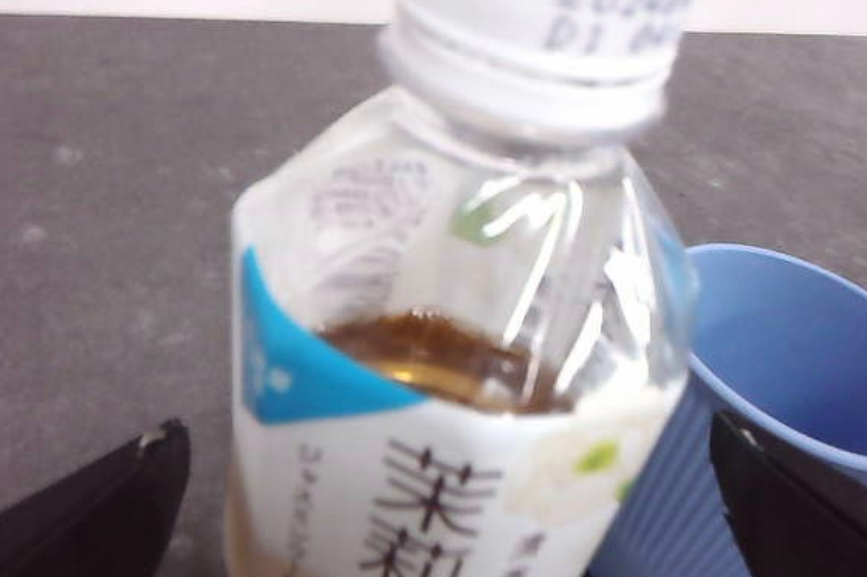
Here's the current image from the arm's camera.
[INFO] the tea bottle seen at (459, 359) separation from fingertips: 0.039 meters
